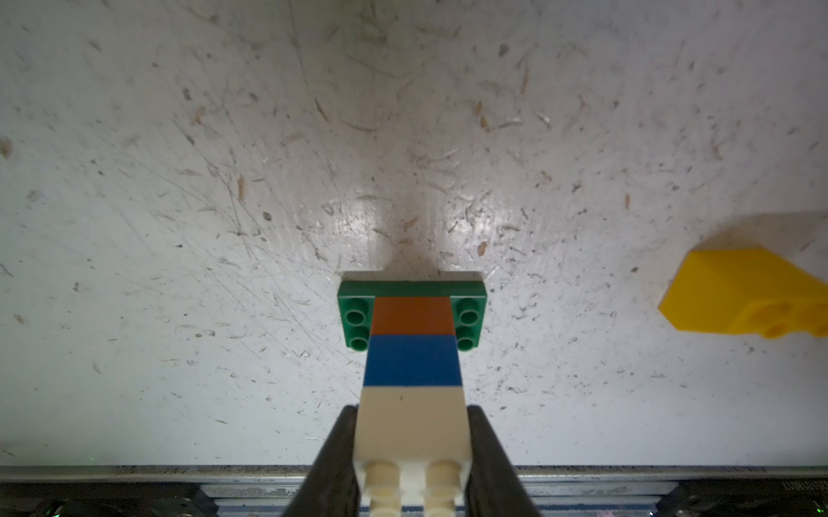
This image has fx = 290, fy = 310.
The blue brick — how long is it in m? A rough figure will do. Number only.

0.03

how far away is the blue brick from the camera in this shot
In m, please. A rough figure will do. Number only.

0.09

